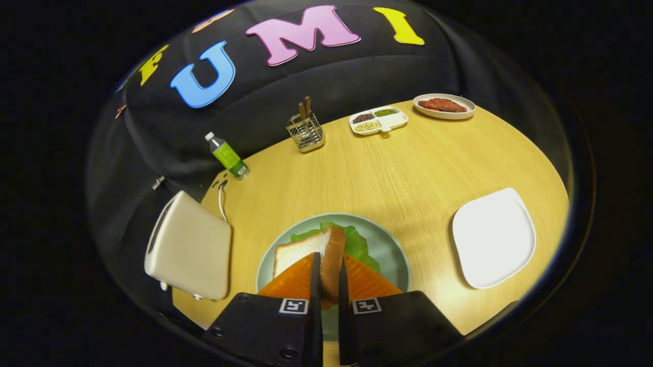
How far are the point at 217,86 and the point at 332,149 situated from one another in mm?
559

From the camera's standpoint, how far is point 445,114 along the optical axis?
0.311 m

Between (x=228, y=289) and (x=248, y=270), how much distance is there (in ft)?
0.235

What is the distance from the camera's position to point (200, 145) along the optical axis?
1.935ft

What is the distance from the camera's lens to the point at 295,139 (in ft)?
1.427

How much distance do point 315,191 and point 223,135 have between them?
0.574 m

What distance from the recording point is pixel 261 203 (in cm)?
36.1

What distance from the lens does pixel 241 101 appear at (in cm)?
48.3

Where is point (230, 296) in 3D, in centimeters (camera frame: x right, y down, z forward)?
(-18.1, 22.2, 19.8)

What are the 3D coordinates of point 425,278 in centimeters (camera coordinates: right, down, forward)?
(11.0, 11.7, 14.5)

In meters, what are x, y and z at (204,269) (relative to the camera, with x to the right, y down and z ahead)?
(-0.200, 0.144, 0.178)

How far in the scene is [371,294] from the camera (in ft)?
0.257

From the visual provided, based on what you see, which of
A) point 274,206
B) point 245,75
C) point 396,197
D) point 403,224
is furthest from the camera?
point 245,75

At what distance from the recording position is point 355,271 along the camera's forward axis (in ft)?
0.356

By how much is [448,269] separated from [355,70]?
2.181 feet

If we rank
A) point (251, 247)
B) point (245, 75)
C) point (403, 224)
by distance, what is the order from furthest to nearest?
point (245, 75) → point (251, 247) → point (403, 224)

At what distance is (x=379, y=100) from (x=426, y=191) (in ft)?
1.633

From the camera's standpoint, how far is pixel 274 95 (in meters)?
0.492

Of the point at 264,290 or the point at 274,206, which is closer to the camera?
the point at 264,290

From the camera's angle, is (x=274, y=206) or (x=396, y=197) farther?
(x=274, y=206)

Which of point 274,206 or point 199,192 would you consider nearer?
point 274,206

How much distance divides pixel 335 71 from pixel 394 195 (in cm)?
52.5

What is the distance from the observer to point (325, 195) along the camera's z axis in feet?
1.009
